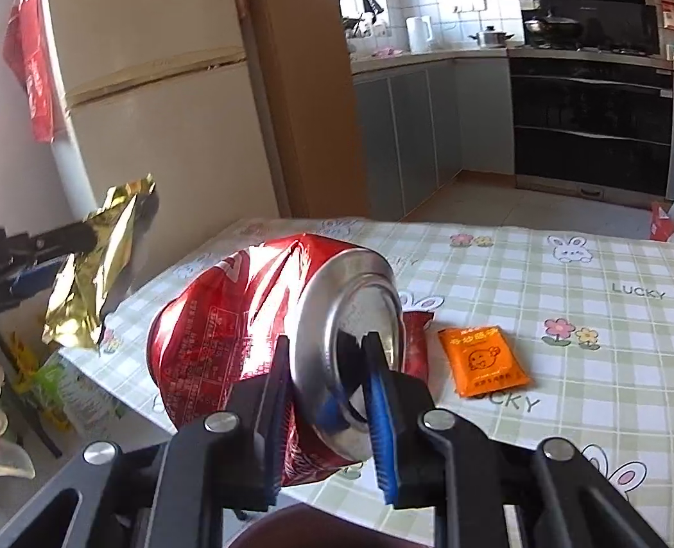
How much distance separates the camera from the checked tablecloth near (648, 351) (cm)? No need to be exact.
Somewhere near 37 cm.

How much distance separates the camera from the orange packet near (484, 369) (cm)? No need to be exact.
Somewhere near 40 cm.

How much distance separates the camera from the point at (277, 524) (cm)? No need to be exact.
Somewhere near 40 cm.

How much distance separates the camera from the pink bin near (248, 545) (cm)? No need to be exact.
Somewhere near 38 cm.

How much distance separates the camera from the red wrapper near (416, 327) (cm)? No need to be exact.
Somewhere near 46 cm.

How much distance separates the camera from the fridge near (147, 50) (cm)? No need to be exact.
Somewhere near 67 cm.

